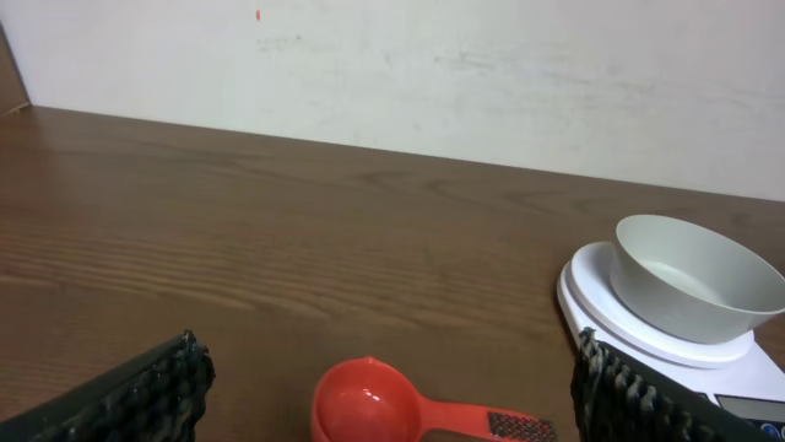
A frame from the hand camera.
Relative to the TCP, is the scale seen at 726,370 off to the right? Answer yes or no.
Yes.
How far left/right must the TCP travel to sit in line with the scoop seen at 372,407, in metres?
Left by 0.014 m.
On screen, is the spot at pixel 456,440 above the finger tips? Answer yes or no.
No.
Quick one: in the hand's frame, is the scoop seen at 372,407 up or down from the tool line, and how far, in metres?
Down by 0.141 m.
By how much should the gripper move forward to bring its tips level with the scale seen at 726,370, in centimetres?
14.4 cm.
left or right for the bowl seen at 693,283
Right.
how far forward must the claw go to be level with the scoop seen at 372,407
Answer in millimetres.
101 mm.
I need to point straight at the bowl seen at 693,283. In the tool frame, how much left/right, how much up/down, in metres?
Right by 0.261 m; down by 0.128 m.
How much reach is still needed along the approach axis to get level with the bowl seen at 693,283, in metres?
0.217 m.
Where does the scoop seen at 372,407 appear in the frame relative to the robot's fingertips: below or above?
Below.
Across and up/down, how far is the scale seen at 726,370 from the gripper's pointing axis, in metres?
Right by 0.246 m; down by 0.156 m.
